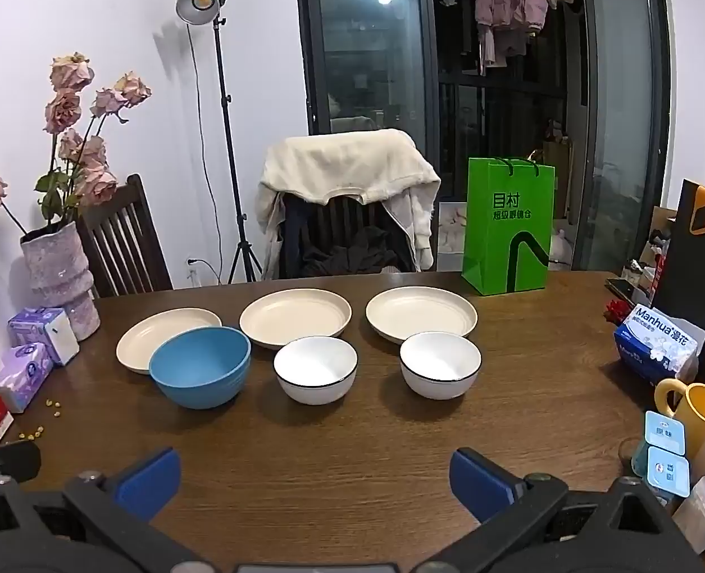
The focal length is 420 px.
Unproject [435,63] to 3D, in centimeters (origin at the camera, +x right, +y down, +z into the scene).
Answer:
(46.1, -121.4, 200.1)

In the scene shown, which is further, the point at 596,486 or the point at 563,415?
the point at 563,415

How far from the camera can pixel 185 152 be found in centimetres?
183.9

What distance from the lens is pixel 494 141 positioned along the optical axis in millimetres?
3809

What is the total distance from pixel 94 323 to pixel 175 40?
1.566 metres

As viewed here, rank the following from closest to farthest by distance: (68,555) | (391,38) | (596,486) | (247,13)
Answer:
(68,555)
(596,486)
(247,13)
(391,38)

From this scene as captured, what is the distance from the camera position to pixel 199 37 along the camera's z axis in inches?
61.54

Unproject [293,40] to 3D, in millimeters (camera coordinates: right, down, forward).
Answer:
(-262, -1252, 1831)

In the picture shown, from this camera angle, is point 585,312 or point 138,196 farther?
point 138,196

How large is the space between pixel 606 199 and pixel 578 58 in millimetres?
1947

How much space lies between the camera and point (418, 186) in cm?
159.7

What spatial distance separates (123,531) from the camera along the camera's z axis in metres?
0.056

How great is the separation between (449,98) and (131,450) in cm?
382.0

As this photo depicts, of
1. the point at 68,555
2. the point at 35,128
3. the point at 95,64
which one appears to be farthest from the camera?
the point at 95,64

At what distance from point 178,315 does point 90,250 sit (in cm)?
43.9

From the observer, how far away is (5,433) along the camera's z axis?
0.488 metres

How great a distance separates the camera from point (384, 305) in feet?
2.586

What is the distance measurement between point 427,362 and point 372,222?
1.117 m

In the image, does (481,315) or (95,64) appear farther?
(95,64)

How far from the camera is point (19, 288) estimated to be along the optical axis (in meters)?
0.689

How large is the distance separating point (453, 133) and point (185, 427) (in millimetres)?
3782

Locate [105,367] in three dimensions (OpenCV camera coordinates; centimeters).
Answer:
(-45.2, 13.6, 66.1)

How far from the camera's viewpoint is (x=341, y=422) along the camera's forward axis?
53.6 centimetres
